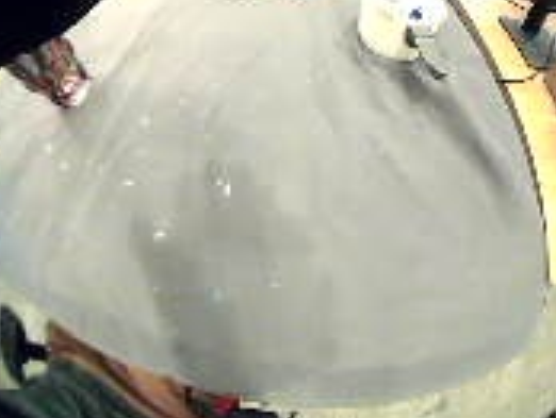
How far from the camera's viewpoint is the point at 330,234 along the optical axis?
0.253 metres

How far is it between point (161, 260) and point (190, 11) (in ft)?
1.415

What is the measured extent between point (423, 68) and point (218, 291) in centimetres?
38.1

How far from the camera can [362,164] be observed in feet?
0.869

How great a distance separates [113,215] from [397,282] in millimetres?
317

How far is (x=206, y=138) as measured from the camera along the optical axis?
280mm

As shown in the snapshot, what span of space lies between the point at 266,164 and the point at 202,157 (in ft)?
0.248

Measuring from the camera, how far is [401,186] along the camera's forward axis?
0.257 m

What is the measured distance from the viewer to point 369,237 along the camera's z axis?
248 mm

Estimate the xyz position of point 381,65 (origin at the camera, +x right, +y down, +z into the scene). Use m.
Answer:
(0.151, -0.190, 0.289)

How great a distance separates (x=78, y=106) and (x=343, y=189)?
42.3 centimetres

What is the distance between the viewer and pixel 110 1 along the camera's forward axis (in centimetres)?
38.3

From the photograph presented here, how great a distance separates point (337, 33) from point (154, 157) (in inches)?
12.72

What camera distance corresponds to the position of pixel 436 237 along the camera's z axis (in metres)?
0.246

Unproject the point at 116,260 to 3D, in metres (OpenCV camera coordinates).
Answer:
(-0.178, 0.069, 0.255)

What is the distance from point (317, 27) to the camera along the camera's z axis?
1.023 ft

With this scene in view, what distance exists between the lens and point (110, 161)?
0.280 metres

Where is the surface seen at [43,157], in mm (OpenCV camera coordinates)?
(-372, -49, 289)
